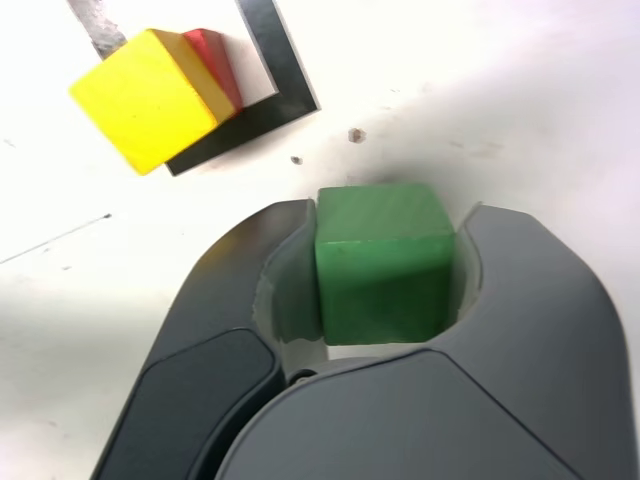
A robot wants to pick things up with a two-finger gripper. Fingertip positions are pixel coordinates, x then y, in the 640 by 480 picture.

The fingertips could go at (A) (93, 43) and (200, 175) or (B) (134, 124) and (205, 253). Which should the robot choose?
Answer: A

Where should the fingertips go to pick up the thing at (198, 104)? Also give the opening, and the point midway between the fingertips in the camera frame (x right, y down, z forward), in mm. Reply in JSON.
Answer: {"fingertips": [[127, 13], [213, 167]], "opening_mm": 70, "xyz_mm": [-63, -64, 171]}

